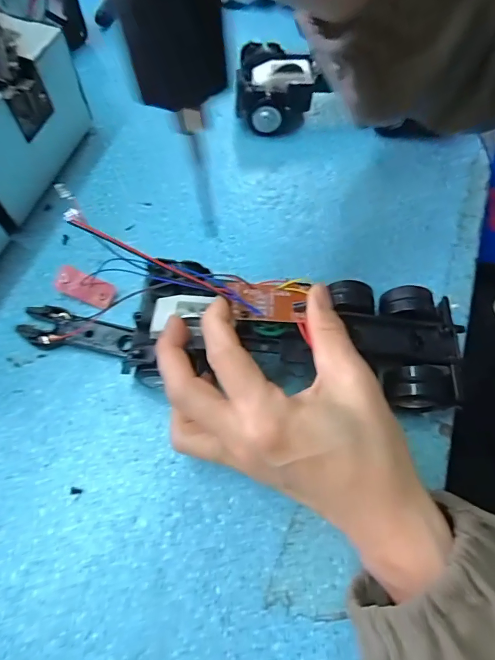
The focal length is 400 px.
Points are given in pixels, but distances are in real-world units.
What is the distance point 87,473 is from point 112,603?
0.065m

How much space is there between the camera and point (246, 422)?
0.173 m

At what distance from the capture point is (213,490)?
22.1 centimetres

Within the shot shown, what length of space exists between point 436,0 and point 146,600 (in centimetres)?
30.4

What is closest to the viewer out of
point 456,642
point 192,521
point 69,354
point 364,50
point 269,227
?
point 456,642

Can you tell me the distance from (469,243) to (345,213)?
3.69 inches

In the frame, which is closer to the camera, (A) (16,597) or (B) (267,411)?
(B) (267,411)

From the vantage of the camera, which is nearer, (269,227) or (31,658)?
(31,658)

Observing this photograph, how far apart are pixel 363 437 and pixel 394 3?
185 mm

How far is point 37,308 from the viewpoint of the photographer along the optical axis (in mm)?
264

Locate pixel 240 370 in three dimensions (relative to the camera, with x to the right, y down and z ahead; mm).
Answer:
(-3, 19, 182)

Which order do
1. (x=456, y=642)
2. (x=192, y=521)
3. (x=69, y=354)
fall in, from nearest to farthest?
(x=456, y=642), (x=192, y=521), (x=69, y=354)

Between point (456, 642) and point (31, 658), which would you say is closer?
point (456, 642)

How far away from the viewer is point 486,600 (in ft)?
0.507

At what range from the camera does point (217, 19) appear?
118mm

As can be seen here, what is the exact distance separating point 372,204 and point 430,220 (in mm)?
46

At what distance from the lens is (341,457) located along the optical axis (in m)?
0.169

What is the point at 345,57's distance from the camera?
18.9 cm

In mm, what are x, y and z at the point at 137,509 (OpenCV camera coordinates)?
(-60, 97, 217)

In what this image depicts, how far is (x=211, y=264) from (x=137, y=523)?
0.565 ft

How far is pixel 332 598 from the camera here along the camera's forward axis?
0.200 meters

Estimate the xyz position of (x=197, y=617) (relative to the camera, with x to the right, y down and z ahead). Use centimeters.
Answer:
(-2.4, 14.0, 19.6)

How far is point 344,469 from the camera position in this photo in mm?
168
